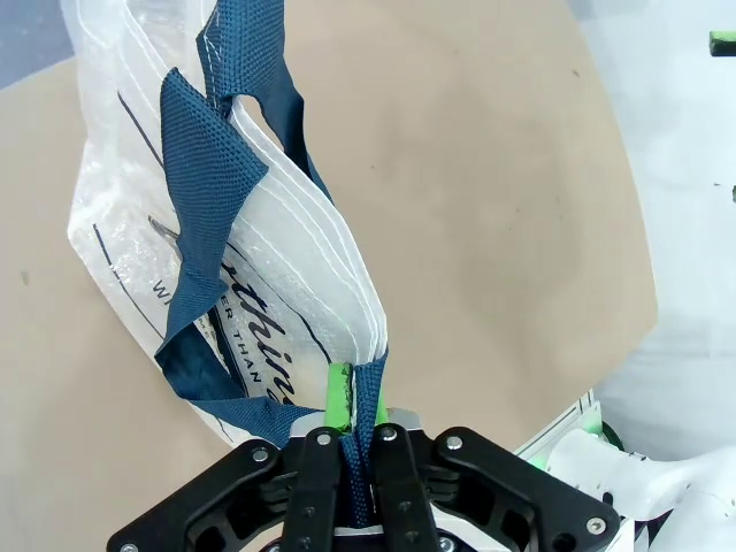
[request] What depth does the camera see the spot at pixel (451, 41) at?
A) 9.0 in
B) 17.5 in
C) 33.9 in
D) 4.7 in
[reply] B
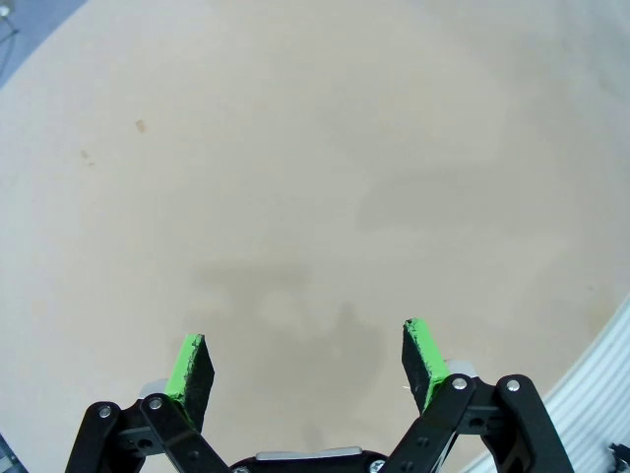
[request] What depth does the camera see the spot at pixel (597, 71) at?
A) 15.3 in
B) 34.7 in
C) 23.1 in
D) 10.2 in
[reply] D
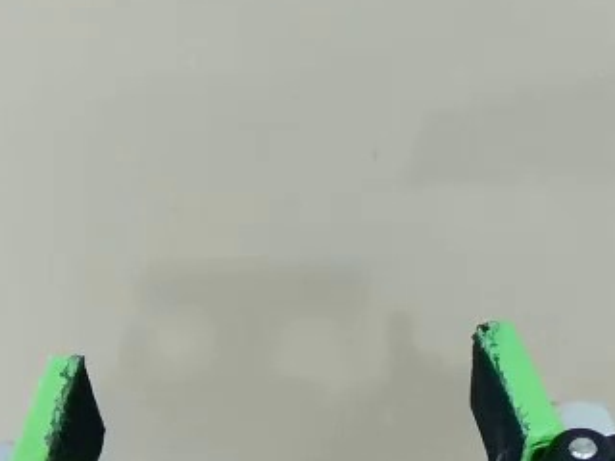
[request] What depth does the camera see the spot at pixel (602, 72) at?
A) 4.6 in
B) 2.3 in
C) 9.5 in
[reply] C
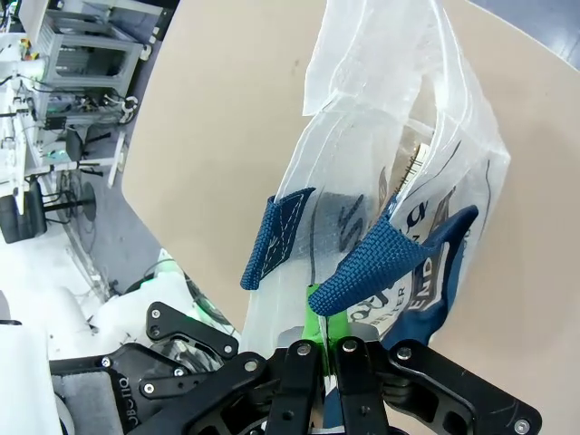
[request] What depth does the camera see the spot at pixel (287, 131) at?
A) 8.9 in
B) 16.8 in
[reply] B
